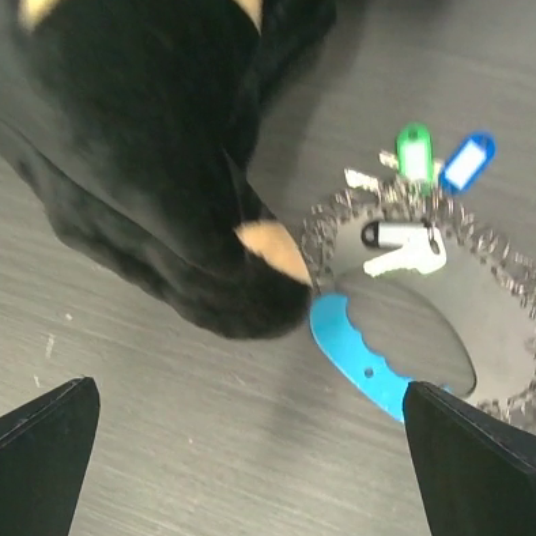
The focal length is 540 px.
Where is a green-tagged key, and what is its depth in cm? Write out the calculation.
Pixel: (414, 142)
Opposite edges: (414, 124), (414, 180)
Size in pixels = 180 − 124 = 56 px
Real size ≈ 3.9 cm
Depth = focal length × real size / size in pixels = 540 × 3.9 / 56 = 37.6 cm
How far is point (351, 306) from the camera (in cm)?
36.4
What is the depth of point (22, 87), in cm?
21.9
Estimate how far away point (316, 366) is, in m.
0.363
